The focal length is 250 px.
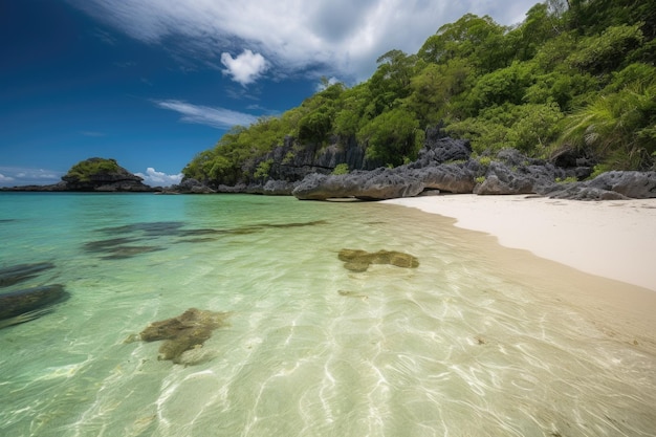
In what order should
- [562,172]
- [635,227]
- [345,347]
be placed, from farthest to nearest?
[562,172], [635,227], [345,347]

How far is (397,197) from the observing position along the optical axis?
18.8 metres

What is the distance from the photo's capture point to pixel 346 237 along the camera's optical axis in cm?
654

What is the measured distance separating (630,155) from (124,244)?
1776 cm

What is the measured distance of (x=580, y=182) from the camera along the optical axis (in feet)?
33.3

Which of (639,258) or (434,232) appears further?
(434,232)

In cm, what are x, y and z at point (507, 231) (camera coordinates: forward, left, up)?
(632, -446, -31)

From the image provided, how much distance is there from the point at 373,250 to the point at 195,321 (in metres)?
3.44

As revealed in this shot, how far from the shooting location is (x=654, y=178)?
8.12 meters

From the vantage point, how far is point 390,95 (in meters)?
31.8

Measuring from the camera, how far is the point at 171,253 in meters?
5.29

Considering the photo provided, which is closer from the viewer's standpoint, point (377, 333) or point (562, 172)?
point (377, 333)

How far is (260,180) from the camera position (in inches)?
1833

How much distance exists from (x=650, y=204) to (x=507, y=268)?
6501mm

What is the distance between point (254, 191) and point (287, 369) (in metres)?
46.3

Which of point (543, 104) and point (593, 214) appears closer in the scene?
point (593, 214)

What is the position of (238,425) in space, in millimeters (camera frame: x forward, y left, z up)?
(1463, 514, -1191)

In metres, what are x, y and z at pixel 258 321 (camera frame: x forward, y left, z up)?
(2.64, 0.72, -1.07)

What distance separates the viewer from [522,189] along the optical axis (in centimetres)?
1344

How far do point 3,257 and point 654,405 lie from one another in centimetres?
932

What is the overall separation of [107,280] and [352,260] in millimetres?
3827

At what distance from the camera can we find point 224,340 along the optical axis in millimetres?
2328

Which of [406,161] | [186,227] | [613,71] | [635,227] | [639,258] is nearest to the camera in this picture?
[639,258]
